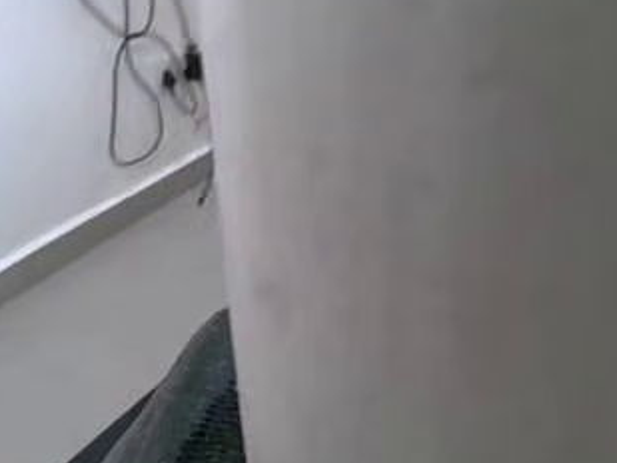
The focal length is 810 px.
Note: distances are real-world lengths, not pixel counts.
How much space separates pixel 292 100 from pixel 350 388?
2.0 cm

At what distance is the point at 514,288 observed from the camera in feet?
0.161

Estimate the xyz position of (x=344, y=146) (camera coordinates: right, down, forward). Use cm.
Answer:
(0.2, -0.5, 4.8)

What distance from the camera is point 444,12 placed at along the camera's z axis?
4.3 cm

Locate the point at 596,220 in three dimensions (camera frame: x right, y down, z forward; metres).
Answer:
(0.017, -0.001, 0.047)

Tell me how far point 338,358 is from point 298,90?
0.018 meters

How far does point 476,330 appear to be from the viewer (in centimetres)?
5.1

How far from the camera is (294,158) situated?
0.164 ft

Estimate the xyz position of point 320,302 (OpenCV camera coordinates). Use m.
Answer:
(0.001, 0.005, 0.054)

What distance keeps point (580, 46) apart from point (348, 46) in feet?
0.042

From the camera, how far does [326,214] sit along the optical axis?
0.050 metres

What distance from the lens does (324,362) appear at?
2.17 inches

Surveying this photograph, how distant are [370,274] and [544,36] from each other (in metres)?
0.018

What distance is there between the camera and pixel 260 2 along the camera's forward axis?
0.155ft

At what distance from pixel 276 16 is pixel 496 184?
1.6 cm

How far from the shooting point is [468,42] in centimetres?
4.3

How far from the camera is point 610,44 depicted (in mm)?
42
